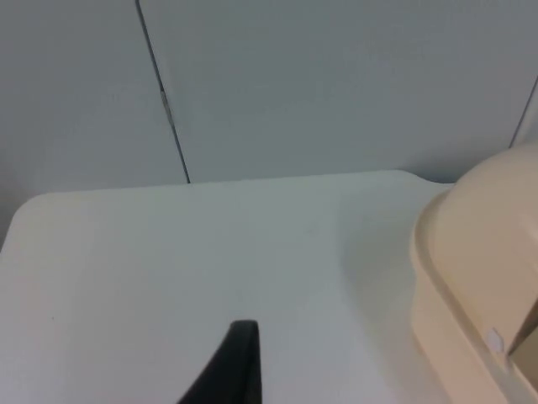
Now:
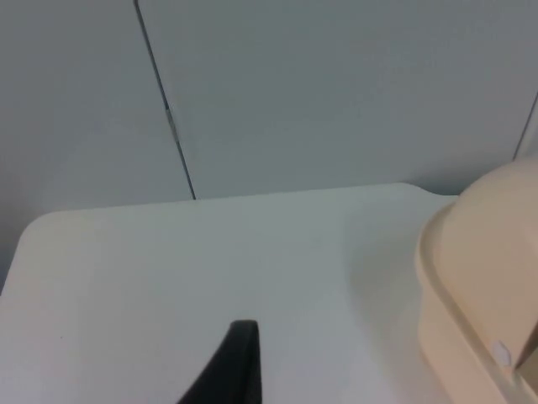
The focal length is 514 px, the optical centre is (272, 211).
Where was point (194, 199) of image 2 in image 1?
[188, 182]
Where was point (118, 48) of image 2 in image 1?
[113, 28]
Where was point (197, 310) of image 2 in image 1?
[191, 294]
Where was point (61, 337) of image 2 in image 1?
[54, 320]
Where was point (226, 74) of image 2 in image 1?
[223, 57]
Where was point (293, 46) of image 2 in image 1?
[291, 29]
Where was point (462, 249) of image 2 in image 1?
[458, 237]
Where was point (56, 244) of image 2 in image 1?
[49, 227]
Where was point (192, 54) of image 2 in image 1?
[189, 35]
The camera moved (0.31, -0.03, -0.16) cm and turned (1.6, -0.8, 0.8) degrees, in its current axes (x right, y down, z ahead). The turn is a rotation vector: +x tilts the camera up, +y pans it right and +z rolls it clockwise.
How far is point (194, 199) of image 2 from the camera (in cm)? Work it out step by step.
In image 1: (188, 182)
Lens distortion: small
With the camera's turn undone = (188, 182) rotated by (-1.6, 0.8, -0.8) degrees = (195, 198)
Disparity in x = 195 - 194 = 1 px, too small to triangulate
Depth ≈ 65.9 cm
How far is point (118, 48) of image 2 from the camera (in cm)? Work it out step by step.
In image 1: (113, 28)
Lens distortion: small
With the camera's turn undone = (113, 28) rotated by (-1.6, 0.8, -0.8) degrees = (120, 47)
Disparity in x = 120 - 118 = 2 px, too small to triangulate
Depth ≈ 47.5 cm
